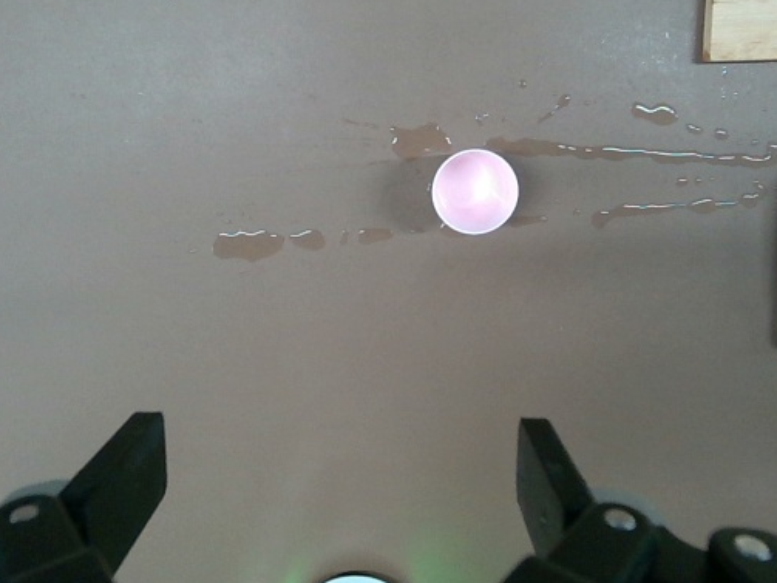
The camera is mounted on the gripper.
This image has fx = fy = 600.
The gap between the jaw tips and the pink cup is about 0.433 m.
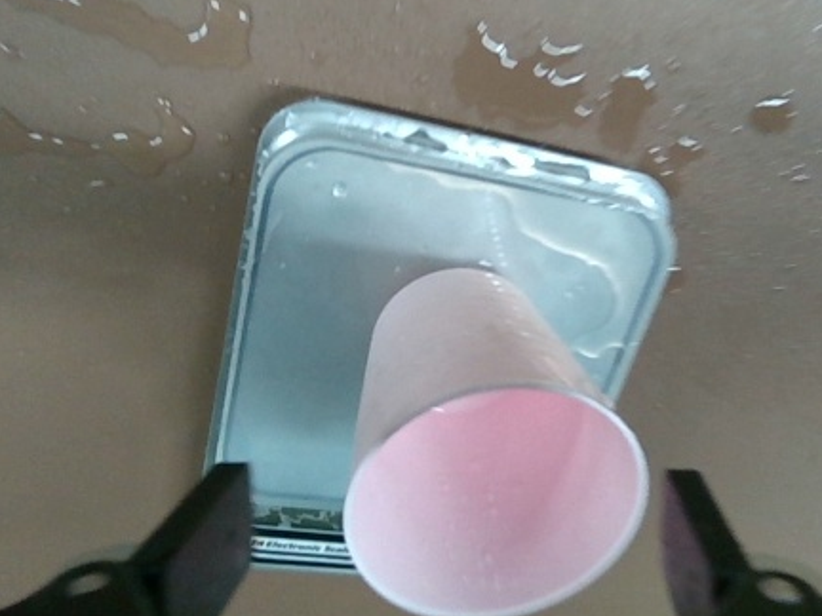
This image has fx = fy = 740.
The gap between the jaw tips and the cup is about 0.057 m.
